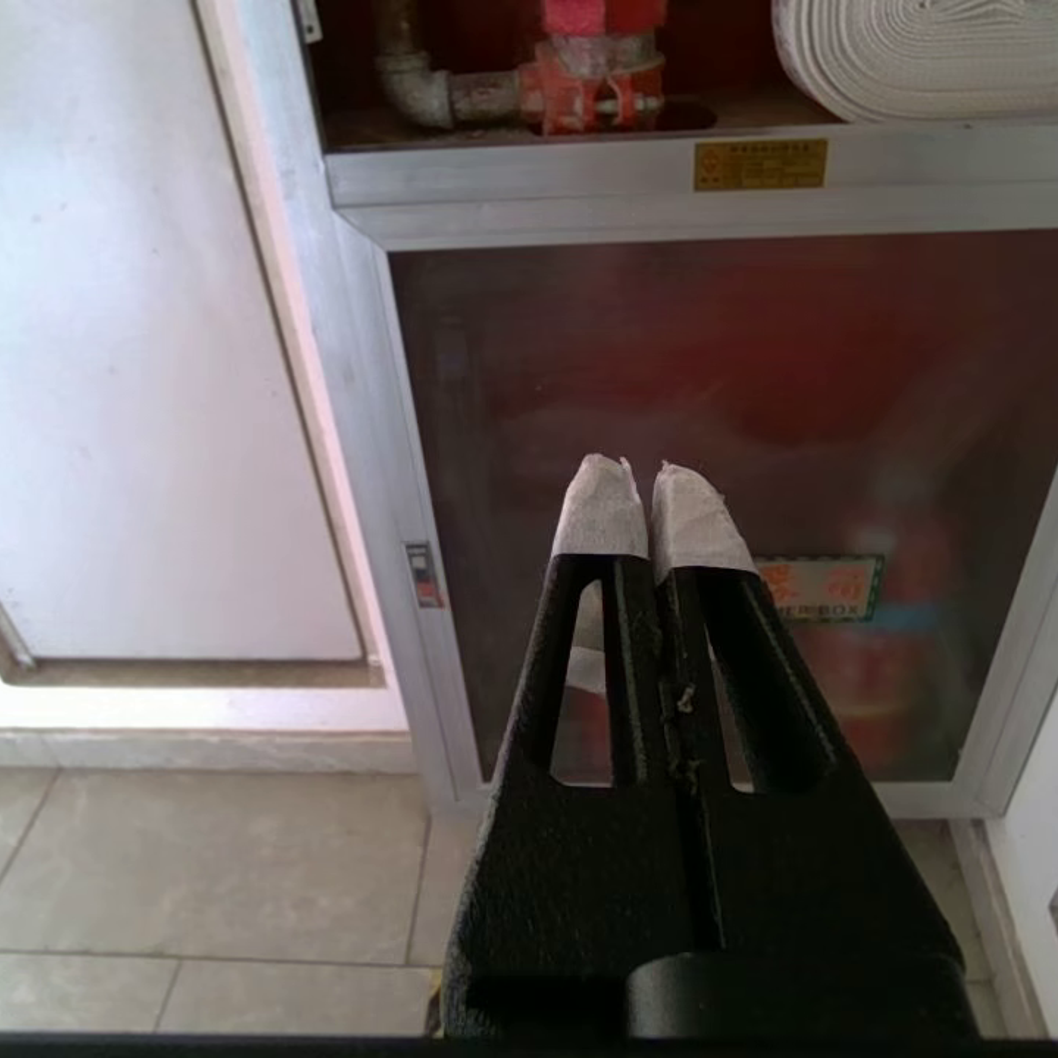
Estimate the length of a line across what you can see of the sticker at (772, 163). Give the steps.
Actual size ≈ 9.0 cm
Endpoints: (696, 166), (825, 161)
Size in the image = sqrt((825 - 696)^2 + (166 - 161)^2) = 129 px
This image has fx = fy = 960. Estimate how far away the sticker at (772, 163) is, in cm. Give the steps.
Depth = focal length * actual size / size in the image = 960 * 9.0 / 129 = 67.0 cm
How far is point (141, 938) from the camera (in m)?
1.256
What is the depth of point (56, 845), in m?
1.365
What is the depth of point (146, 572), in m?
1.253
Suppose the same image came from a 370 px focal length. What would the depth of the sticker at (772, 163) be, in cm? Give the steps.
Depth = focal length * actual size / size in the image = 370 * 9.0 / 129 = 25.8 cm
